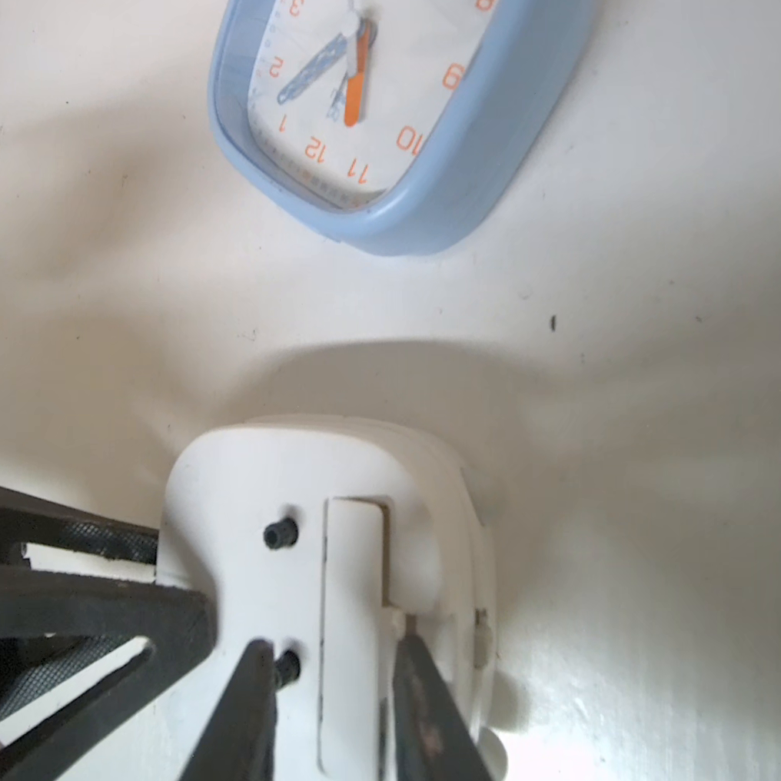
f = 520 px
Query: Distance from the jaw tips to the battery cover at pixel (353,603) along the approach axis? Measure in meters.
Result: 0.021 m.
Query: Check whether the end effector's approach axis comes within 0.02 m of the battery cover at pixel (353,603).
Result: Yes.
